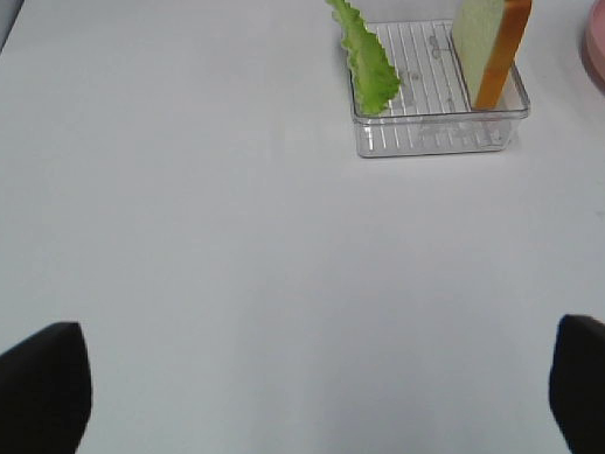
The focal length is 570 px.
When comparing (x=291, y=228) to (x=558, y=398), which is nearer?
(x=558, y=398)

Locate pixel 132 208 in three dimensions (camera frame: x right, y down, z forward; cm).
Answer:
(-12.9, -1.4, 44.2)

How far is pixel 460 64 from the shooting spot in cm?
52.1

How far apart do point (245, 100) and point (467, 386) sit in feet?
0.974

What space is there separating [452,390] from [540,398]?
52 mm

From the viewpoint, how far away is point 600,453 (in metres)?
0.104

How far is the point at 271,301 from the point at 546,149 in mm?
256

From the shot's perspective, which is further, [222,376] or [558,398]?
[222,376]

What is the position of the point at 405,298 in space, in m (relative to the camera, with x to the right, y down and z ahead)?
(0.070, 0.048, 0.392)

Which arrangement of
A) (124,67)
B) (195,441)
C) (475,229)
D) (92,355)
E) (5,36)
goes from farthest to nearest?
(5,36)
(124,67)
(475,229)
(92,355)
(195,441)

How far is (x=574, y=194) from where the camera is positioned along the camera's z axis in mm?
438

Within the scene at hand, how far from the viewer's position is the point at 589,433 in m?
0.107

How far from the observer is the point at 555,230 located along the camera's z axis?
1.377 ft

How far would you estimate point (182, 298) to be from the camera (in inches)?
15.67

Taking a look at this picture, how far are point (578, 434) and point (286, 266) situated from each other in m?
0.306

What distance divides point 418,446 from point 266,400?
93 mm

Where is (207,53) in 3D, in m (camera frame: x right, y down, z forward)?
(-0.089, -0.163, 0.540)

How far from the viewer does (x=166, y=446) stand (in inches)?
13.58

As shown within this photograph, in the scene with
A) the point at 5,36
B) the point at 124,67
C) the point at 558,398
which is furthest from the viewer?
the point at 5,36

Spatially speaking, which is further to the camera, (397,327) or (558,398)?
(397,327)

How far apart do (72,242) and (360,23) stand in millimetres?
294

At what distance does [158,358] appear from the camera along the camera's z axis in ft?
1.230

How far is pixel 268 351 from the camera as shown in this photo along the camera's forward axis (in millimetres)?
374
